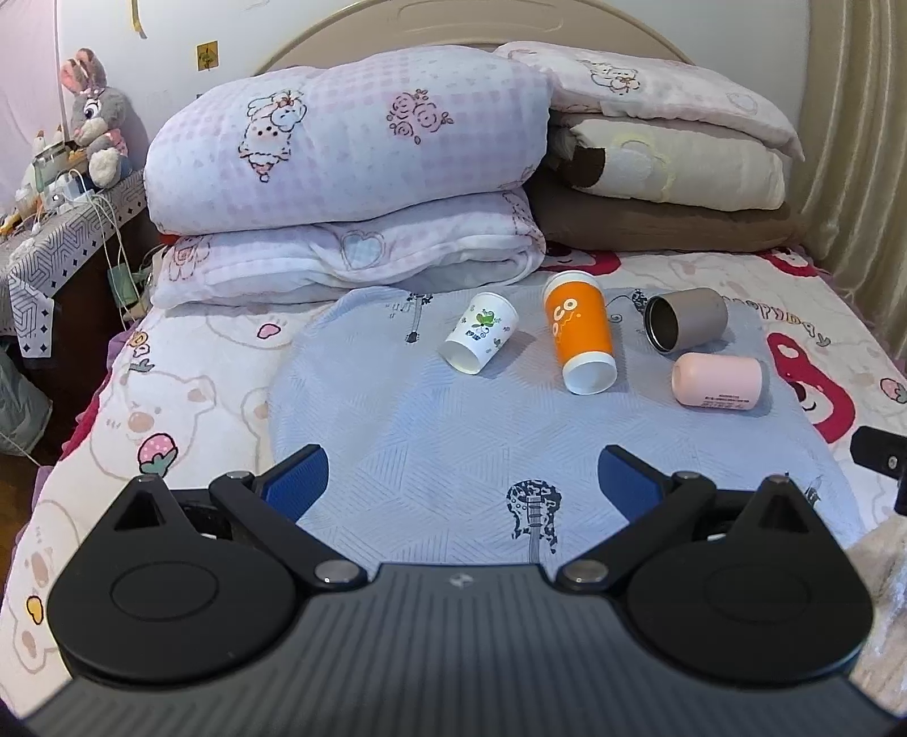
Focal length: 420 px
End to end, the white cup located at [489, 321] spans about 10 centimeters.
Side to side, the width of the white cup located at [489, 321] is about 6 centimeters.
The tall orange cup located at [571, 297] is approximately 7 centimeters in width.
